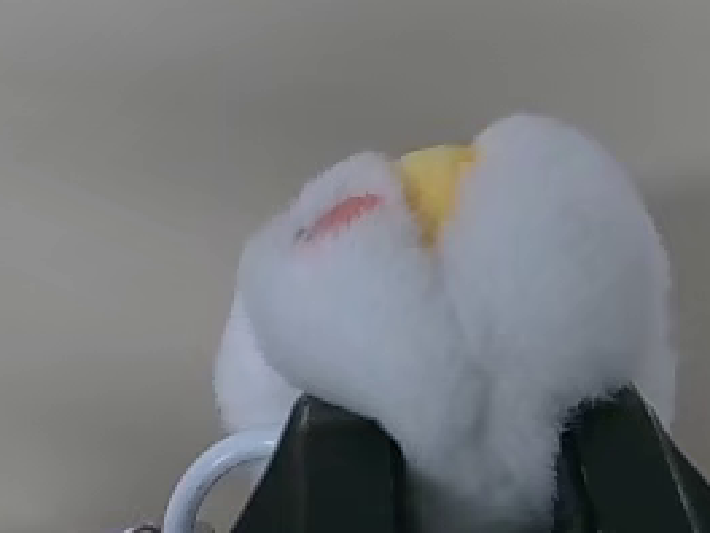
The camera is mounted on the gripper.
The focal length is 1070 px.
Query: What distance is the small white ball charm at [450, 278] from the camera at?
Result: approx. 7.7 cm
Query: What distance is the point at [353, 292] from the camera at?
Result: approx. 7.7 cm
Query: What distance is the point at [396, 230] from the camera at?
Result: approx. 8.0 cm
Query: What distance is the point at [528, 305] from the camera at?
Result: approx. 7.5 cm
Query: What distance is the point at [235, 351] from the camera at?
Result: approx. 9.1 cm
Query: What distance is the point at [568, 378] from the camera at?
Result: approx. 7.5 cm
